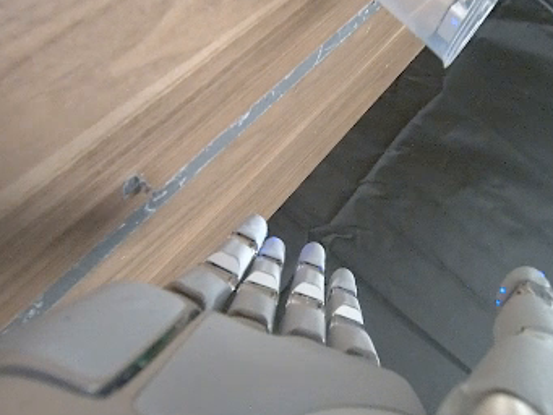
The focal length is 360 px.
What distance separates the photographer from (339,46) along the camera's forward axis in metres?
0.339

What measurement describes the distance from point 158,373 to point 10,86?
108 millimetres

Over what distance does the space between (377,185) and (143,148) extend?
17.34 inches

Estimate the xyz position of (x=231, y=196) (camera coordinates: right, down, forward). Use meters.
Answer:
(-0.039, -0.007, 0.349)

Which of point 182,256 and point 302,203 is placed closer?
point 182,256

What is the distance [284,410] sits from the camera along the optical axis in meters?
0.061

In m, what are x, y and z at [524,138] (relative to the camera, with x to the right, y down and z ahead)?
(0.480, -0.125, 0.645)

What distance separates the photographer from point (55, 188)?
0.171 meters

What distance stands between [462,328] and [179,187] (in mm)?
458

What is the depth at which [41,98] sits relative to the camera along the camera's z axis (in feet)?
0.466

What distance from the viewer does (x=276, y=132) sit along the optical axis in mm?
343

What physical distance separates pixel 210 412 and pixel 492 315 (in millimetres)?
582

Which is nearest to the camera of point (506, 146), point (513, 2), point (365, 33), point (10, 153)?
point (10, 153)

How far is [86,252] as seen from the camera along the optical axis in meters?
0.216

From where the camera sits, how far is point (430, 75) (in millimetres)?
681

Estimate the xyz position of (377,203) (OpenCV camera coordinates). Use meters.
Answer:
(0.163, -0.006, 0.564)

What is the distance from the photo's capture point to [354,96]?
49.9 centimetres

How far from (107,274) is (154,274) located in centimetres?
6.6

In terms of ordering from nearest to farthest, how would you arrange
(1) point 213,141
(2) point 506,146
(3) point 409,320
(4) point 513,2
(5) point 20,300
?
(5) point 20,300 < (1) point 213,141 < (3) point 409,320 < (2) point 506,146 < (4) point 513,2

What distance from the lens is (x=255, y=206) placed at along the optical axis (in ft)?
1.423

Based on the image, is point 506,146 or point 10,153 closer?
point 10,153

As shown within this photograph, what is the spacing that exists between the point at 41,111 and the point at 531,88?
84.2cm

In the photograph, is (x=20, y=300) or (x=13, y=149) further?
(x=20, y=300)
